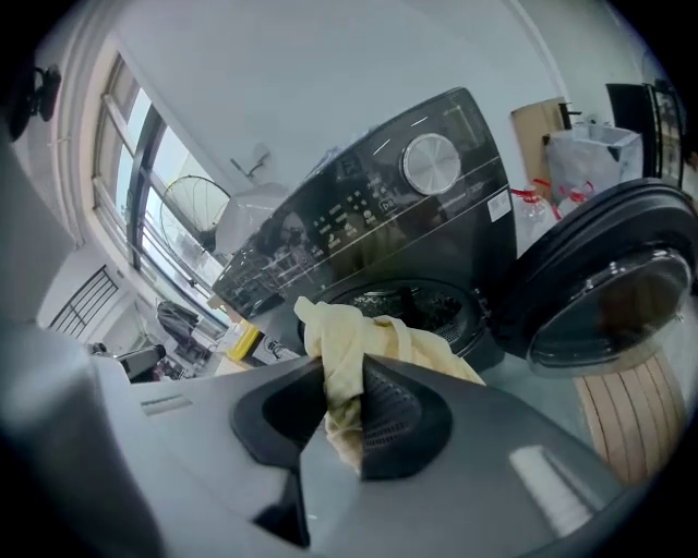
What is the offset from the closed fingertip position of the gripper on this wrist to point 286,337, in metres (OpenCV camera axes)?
(-0.135, 0.107, 0.281)

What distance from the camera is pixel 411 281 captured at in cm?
24.1

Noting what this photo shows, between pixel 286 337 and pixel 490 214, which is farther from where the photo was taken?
pixel 286 337

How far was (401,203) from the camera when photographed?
0.564 ft

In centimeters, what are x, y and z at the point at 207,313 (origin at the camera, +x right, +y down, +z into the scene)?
(-246.0, 72.7, 246.7)

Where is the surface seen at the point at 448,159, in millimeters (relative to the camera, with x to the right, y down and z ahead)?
(108, -116, 131)

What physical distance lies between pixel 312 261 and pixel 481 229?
235mm

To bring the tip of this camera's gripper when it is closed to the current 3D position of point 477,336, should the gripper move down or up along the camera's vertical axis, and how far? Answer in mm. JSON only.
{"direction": "down", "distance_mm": 116}

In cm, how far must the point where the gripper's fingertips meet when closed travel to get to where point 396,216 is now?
15.7

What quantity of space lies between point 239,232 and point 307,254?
0.17 metres

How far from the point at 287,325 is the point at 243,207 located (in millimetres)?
260

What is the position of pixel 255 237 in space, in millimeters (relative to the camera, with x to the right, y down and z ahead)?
(-125, -52, 218)

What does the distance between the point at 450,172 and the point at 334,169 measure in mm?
125

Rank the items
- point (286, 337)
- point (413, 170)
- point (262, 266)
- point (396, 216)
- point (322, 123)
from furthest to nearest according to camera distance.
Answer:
point (322, 123), point (286, 337), point (262, 266), point (396, 216), point (413, 170)

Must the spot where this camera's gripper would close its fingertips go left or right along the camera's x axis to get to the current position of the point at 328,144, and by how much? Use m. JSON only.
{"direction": "left", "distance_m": 0.066}

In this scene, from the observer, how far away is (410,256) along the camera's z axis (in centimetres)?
21.0

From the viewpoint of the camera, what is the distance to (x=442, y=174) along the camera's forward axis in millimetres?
143

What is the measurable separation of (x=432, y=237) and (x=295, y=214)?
0.17m

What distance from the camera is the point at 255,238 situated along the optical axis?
0.720 feet

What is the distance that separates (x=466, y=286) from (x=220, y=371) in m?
3.15

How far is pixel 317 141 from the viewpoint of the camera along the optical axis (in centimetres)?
70.7

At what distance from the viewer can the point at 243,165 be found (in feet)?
2.57

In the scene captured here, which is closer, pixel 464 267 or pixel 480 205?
pixel 480 205

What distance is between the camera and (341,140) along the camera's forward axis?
0.70 meters

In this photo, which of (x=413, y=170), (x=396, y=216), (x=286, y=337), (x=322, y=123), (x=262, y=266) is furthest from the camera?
(x=322, y=123)

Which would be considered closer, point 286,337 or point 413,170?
point 413,170

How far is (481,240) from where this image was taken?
0.613ft
